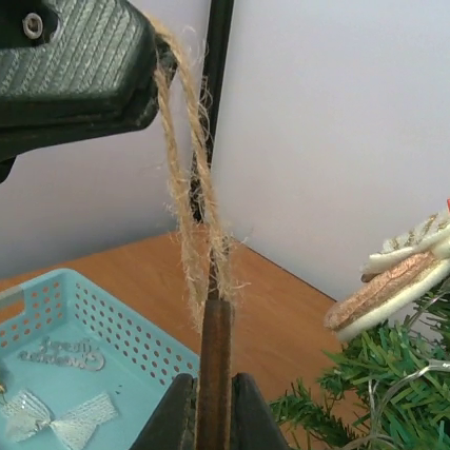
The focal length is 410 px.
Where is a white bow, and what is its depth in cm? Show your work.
Pixel: (27, 415)
Opposite edges: (8, 420), (101, 424)
Span in the image = sqrt((101 - 8)^2 + (424 - 420)^2) = 93 px
Actual span ≈ 8.9 cm
Distance = focal length * actual span / span in the image = 410 * 8.9 / 93 = 39.2 cm
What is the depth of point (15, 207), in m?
0.632
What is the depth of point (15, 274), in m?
0.684
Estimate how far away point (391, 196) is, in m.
0.592
